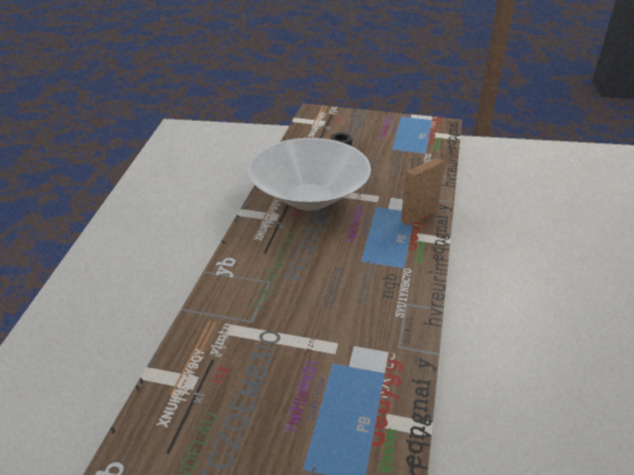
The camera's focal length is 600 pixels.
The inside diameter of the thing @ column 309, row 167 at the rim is 12.6 centimeters.
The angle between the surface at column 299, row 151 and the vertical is 46 degrees.
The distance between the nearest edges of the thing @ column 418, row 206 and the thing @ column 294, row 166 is 4.0 centimeters.
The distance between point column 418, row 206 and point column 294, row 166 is 15.4 centimeters.
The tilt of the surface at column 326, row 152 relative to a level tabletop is 44 degrees.
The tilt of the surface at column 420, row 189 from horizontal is 90 degrees.
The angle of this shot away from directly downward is 52 degrees.
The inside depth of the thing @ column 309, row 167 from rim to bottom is 3.7 centimeters.
